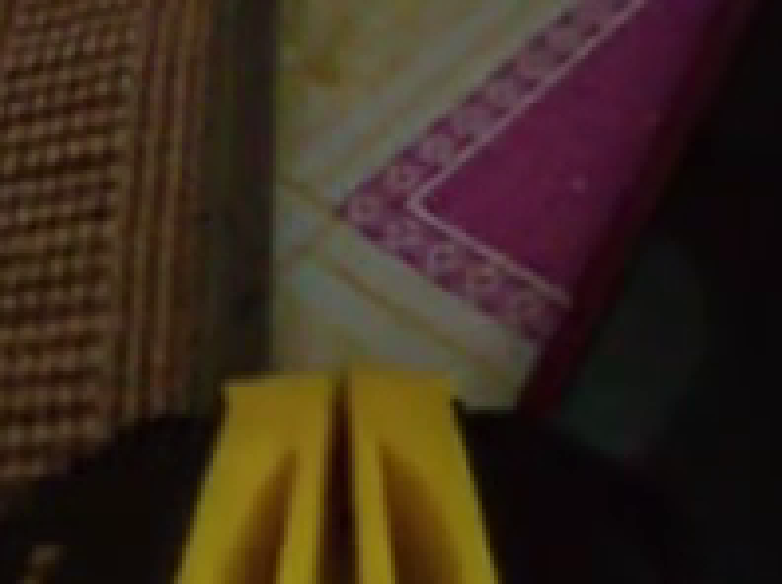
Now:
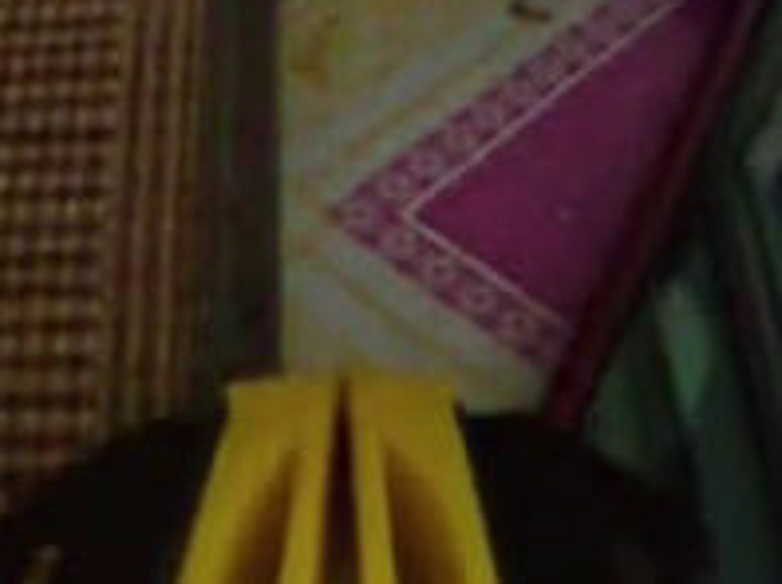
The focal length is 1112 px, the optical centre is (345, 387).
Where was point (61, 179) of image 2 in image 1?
[75, 209]
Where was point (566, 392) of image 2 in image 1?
[549, 369]
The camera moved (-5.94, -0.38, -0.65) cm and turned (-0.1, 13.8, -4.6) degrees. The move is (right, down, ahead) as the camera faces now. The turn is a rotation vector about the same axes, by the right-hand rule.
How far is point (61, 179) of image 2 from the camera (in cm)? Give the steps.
Match in image 1: (75, 209)
Lens distortion: small
Corrected for the turn = (75, 209) rotated by (0.1, -13.8, 4.6) degrees = (-215, 156)
Parallax in x = -215 - 61 = -276 px
Pixels from centre = -215 - 345 = -560 px
Depth = (focal length * move right - pixels from centre * move ahead) / parallax = (1112 * (-5.94) - (-560) * (-0.65)) / (-276) = (-6605.28 - 364) / (-276) = -6969.28 / (-276) = 25.3 cm
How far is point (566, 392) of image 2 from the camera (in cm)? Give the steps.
Match in image 1: (549, 369)
Lens distortion: small
Corrected for the turn = (549, 369) rotated by (0.1, -13.8, 4.6) degrees = (280, 373)
Parallax in x = 280 - 566 = -286 px
Pixels from centre = 280 - 345 = -65 px
Depth = (focal length * move right - pixels from centre * move ahead) / parallax = (1112 * (-5.94) - (-65) * (-0.65)) / (-286) = (-6605.28 - 42.25) / (-286) = -6647.53 / (-286) = 23.2 cm
